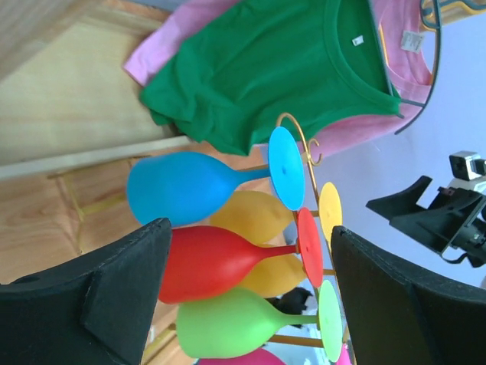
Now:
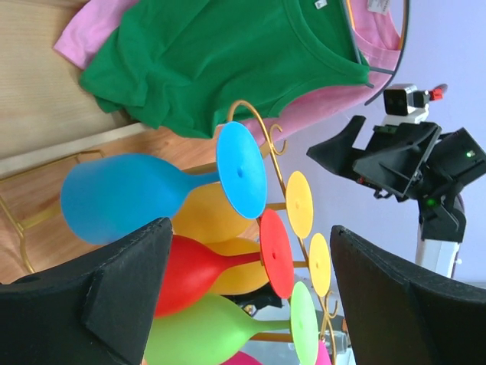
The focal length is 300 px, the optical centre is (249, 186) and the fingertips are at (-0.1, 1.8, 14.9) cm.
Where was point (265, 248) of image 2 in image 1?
[301, 239]
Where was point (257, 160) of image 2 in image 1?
[298, 163]
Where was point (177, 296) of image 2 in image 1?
[215, 279]
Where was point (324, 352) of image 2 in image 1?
[345, 354]
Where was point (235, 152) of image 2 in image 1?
[281, 152]
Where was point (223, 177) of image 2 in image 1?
[272, 170]
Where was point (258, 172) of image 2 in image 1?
[298, 173]
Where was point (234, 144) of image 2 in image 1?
[280, 146]
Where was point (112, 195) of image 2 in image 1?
[172, 184]
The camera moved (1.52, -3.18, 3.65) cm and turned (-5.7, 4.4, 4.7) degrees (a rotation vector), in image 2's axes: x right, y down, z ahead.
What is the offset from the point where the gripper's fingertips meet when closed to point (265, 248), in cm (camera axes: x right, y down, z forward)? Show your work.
In image 1: (301, 239)
Lens distortion: small
Corrected for the turn = (301, 239) rotated by (5.7, -4.4, -4.7) degrees = (280, 205)
Shift in y = 205 - 248 = -43 px
Pixels from centre = 205 - 186 = 19 px
Depth = (focal length * move down - pixels from centre * move ahead) / shift = (300 * (-3.18) - 19 * 3.65) / (-43) = (-954 - 69.35) / (-43) = -1023.35 / (-43) = 23.8 cm
Right of the camera = (x - centre x) * depth / focal length = (265 - 249) * 23.8 / 300 = 1.3 cm
Down from the camera = (y - centre y) * depth / focal length = (248 - 186) * 23.8 / 300 = 4.9 cm
Offset = (right, down, depth) - fingertips = (1.3, 4.9, 23.8) - (-0.1, 1.8, 14.9) = (1.4, 3.1, 8.9) cm
Between the fingers? no
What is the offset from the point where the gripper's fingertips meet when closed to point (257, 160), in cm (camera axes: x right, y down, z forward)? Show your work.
In image 1: (298, 163)
Lens distortion: small
Corrected for the turn = (298, 163) rotated by (5.7, -4.4, -4.7) degrees = (272, 130)
Shift in y = 130 - 160 = -30 px
Pixels from centre = 130 - 186 = -56 px
Depth = (focal length * move down - pixels from centre * move ahead) / shift = (300 * (-3.18) - (-56) * 3.65) / (-30) = (-954 - (-204.4)) / (-30) = -749.6 / (-30) = 25.0 cm
Right of the camera = (x - centre x) * depth / focal length = (257 - 249) * 25.0 / 300 = 0.7 cm
Down from the camera = (y - centre y) * depth / focal length = (160 - 186) * 25.0 / 300 = -2.2 cm
Offset = (right, down, depth) - fingertips = (0.7, -2.2, 25.0) - (-0.1, 1.8, 14.9) = (0.8, -4.0, 10.1) cm
Between the fingers? no
